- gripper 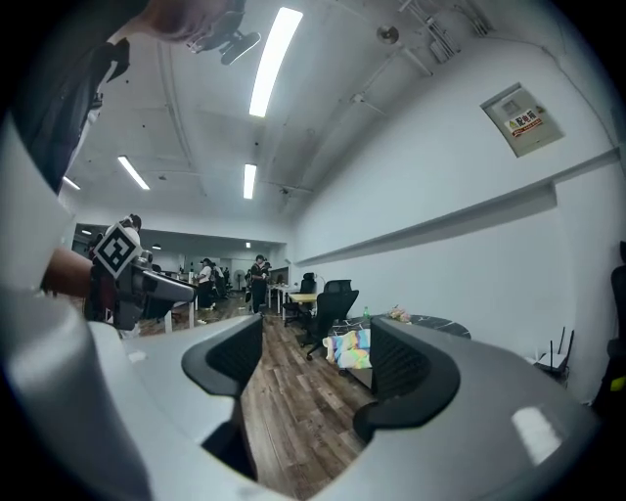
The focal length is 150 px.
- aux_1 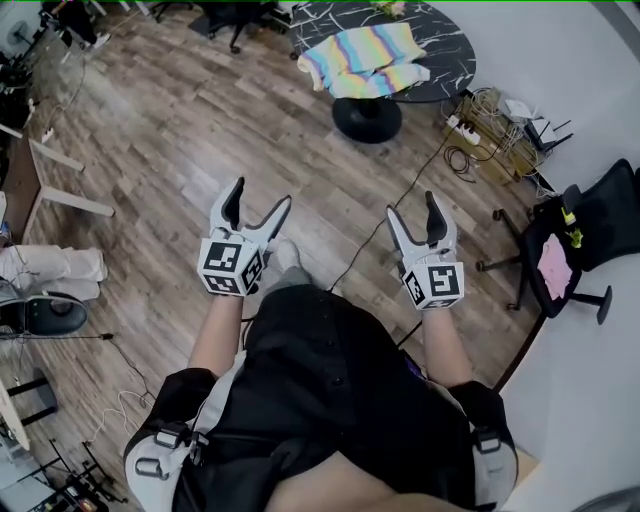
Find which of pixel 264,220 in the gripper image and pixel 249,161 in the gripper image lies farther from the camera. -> pixel 264,220 in the gripper image
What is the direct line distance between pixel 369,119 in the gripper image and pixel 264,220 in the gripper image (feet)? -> 12.1 ft
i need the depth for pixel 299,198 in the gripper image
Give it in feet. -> 12.3 ft
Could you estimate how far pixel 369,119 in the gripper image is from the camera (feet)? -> 5.3 ft
